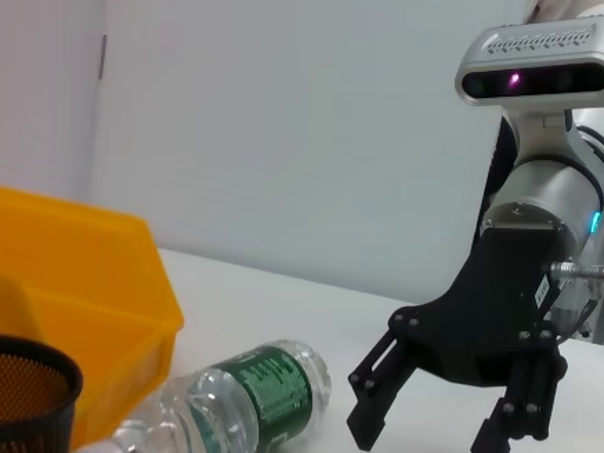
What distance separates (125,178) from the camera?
87.7cm

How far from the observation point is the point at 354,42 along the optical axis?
801 mm

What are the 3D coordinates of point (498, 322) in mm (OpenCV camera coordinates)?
(96, 47, 407)

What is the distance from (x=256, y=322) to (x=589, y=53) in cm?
38.1

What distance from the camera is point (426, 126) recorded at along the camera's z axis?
807mm

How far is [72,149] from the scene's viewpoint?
0.842 meters

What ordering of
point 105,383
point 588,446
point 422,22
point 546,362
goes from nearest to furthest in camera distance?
point 546,362
point 105,383
point 588,446
point 422,22

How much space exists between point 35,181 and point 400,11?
1.218ft

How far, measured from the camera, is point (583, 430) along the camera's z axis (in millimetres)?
612

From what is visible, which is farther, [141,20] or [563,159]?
[141,20]

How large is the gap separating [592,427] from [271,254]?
36.8 centimetres

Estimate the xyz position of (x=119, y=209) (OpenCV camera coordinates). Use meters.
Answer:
(-0.188, -0.018, 0.884)

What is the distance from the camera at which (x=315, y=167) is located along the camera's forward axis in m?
0.837

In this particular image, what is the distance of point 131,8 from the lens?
32.83 inches

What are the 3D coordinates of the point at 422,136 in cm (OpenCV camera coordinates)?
(11.6, -8.8, 81.0)

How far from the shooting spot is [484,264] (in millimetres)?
443

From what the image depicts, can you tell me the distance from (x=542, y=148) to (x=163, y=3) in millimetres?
462

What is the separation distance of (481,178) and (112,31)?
39.0 centimetres

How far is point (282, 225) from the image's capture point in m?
0.856

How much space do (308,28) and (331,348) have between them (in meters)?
0.316

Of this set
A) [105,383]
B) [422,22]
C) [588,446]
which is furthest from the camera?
[422,22]

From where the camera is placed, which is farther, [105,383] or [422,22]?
[422,22]

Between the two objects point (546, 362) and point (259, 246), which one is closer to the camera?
point (546, 362)
